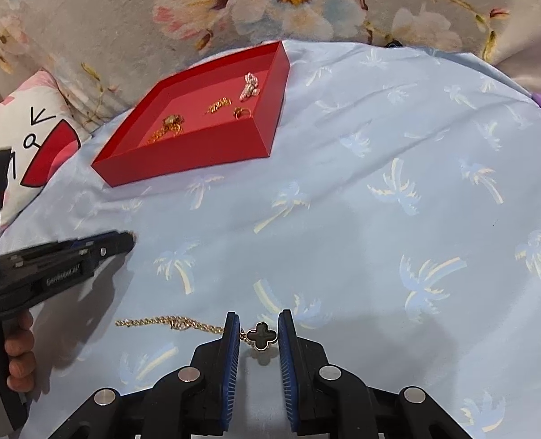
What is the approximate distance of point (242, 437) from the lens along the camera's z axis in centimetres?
10.2

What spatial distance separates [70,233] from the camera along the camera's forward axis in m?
0.295

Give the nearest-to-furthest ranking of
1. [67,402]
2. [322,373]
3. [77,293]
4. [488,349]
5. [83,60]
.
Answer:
[322,373] < [488,349] < [67,402] < [77,293] < [83,60]

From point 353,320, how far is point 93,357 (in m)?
0.182

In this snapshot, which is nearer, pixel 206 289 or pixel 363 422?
pixel 363 422

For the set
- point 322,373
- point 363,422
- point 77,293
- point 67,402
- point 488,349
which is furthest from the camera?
point 77,293

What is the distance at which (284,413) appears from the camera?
0.353 ft

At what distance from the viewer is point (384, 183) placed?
0.199 metres

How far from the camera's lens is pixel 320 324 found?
14.0 cm

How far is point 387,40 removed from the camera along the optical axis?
383 mm

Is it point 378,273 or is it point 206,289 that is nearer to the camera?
point 378,273

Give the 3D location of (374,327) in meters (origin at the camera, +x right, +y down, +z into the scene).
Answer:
(0.055, 0.055, 0.130)

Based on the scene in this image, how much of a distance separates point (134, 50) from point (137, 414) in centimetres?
62.7

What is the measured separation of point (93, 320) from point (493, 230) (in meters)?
0.311

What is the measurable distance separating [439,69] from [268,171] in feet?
0.958

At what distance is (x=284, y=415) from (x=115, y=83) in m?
0.687

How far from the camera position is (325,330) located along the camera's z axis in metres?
0.136

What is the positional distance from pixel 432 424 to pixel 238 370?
4.21 inches

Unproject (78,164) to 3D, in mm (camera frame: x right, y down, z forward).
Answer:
(-386, -125, 461)

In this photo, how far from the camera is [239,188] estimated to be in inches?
9.84

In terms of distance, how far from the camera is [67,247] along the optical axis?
0.196 m

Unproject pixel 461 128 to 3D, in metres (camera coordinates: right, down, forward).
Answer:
(0.196, -0.101, 0.227)
